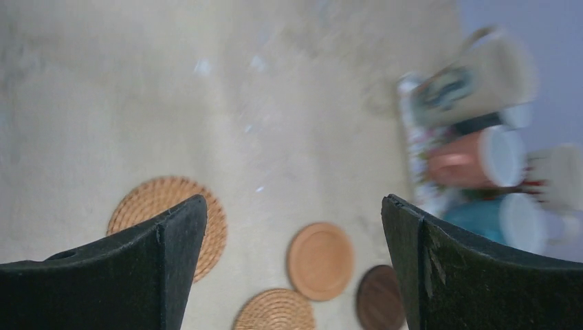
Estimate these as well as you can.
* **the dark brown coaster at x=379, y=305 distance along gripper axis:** 2.0 centimetres
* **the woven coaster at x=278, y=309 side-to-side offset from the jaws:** left: 1.9 centimetres
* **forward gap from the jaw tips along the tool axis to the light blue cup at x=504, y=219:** 9.9 centimetres
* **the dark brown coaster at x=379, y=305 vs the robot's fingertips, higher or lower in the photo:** lower
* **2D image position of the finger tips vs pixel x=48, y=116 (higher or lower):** lower
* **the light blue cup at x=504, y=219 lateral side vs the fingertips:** right
